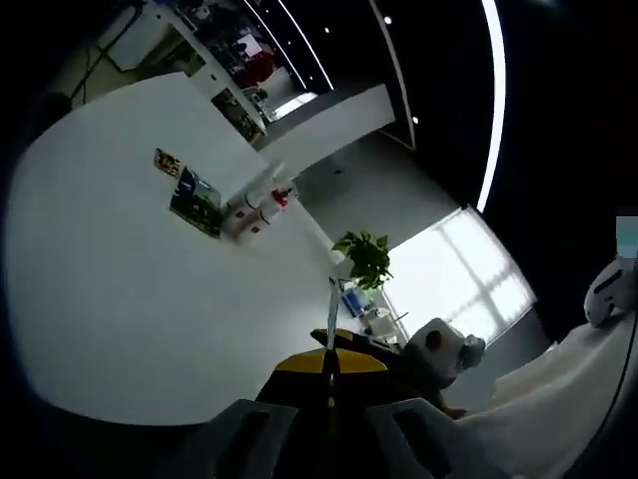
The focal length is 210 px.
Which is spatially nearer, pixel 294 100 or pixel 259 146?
pixel 259 146

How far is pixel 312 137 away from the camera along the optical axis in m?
2.64

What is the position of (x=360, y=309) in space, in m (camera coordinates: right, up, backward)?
(0.202, -0.341, -0.980)

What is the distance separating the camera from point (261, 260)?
472mm

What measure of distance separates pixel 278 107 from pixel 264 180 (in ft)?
19.52

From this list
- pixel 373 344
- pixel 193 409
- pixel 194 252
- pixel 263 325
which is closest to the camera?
pixel 193 409

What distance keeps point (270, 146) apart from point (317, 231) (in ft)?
5.60

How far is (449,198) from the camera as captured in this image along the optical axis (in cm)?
257.6

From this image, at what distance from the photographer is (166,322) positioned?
0.553 ft

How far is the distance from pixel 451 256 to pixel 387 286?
0.92m

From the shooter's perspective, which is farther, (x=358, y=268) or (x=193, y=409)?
(x=358, y=268)

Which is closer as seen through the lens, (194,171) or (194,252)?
(194,252)

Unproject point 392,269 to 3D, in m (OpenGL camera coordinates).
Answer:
(0.927, -0.374, -2.542)

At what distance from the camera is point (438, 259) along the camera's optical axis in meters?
2.34

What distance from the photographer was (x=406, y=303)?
2.28m

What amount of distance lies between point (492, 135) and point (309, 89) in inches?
202.88

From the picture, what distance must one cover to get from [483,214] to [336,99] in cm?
257.3

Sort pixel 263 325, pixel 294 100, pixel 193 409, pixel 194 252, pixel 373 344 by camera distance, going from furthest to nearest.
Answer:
1. pixel 294 100
2. pixel 263 325
3. pixel 194 252
4. pixel 373 344
5. pixel 193 409

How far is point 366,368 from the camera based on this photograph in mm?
76

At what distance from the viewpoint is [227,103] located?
2.84 meters

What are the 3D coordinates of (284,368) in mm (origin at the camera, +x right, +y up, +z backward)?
(-16, -58, -82)

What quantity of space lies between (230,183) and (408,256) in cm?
245.1

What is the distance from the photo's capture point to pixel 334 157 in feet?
12.06
